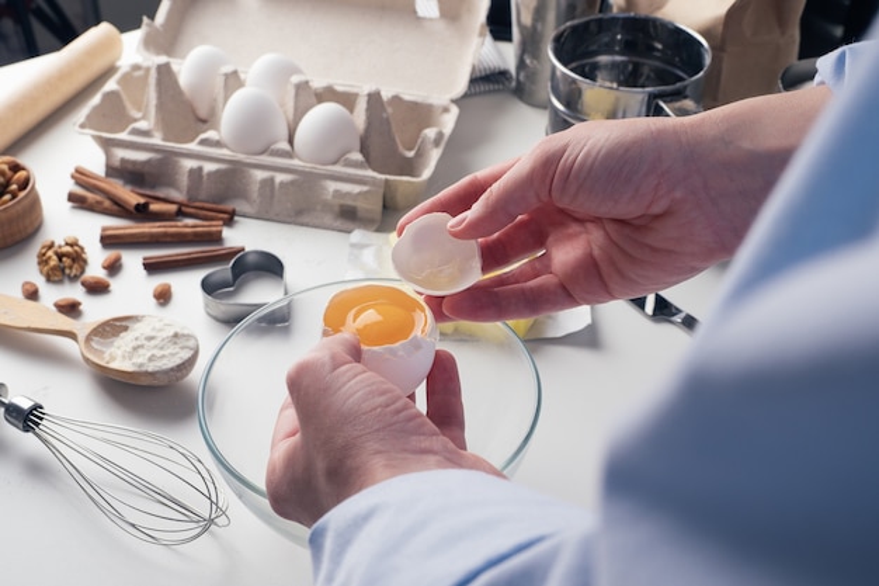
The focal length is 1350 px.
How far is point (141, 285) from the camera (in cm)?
83.4
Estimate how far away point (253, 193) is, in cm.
89.0
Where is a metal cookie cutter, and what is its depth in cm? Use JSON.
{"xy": [230, 281], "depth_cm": 83.9}
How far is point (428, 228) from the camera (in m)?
0.723
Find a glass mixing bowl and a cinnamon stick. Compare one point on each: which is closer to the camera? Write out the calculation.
Glass mixing bowl: at (294, 333), depth ≈ 75.0 cm
Cinnamon stick: at (162, 232), depth ≈ 86.4 cm
Compare the depths: 75.0 < 86.4
Closer to the camera: glass mixing bowl
